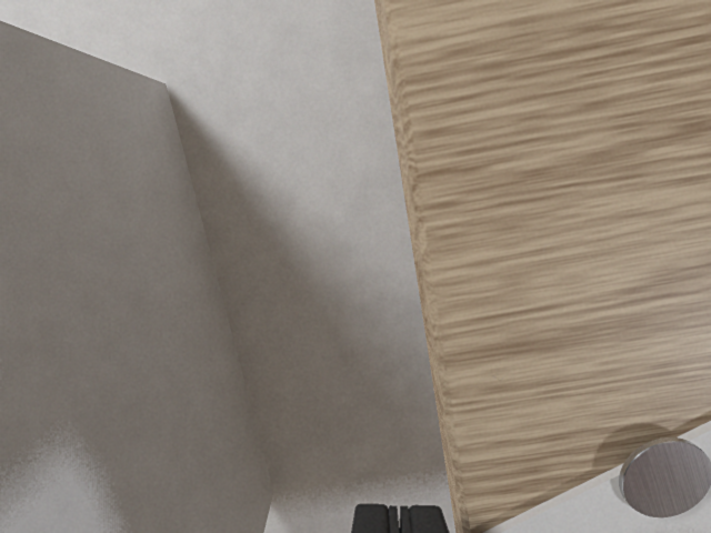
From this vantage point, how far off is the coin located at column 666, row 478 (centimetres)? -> 12.0 centimetres
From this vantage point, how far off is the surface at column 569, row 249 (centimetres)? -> 10.9 centimetres
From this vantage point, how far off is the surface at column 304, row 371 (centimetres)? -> 85.6 centimetres
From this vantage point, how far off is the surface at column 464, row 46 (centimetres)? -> 9.8 centimetres
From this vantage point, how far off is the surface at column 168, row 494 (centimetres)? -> 52.5 centimetres
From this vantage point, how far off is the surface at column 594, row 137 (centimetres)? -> 10.3 centimetres
